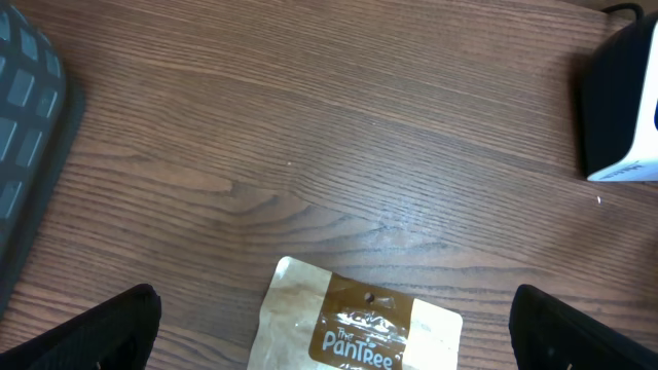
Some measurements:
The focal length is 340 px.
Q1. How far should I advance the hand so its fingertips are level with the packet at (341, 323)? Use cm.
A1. About 10.8 cm along the axis.

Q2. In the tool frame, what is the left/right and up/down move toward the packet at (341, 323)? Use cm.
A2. It's 1.0 cm to the right and 13.0 cm down.

